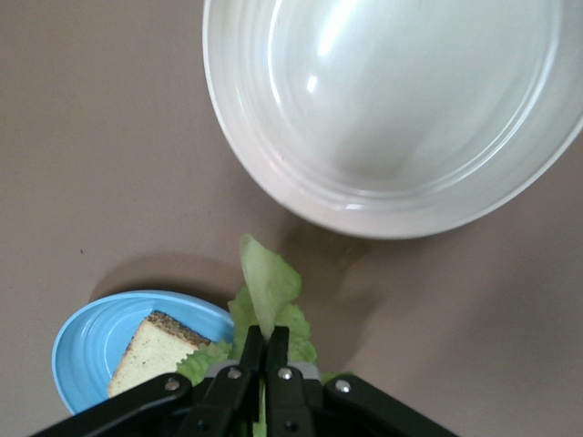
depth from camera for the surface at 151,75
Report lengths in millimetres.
215 mm.
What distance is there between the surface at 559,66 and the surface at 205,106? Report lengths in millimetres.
195 mm.
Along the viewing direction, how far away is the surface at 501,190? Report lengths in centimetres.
20.1 cm.
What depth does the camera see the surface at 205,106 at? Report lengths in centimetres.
21.8 cm.
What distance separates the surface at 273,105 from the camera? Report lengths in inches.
8.1 in.
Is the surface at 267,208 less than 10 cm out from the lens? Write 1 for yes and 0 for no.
0
